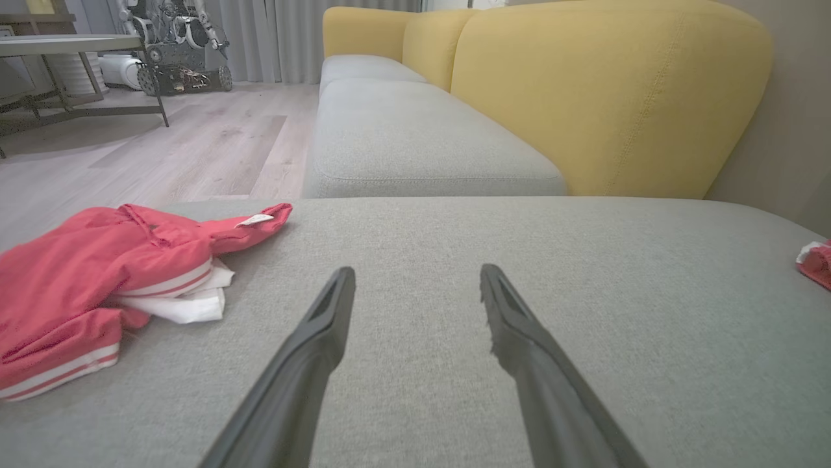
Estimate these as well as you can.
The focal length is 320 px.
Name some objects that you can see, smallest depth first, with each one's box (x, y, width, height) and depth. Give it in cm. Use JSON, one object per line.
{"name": "yellow gray sofa", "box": [304, 0, 468, 199], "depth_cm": 56.9}
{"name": "wheeled robot", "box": [117, 0, 115, 96], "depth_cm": 252.4}
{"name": "gray curtain", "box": [206, 0, 215, 84], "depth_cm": 307.6}

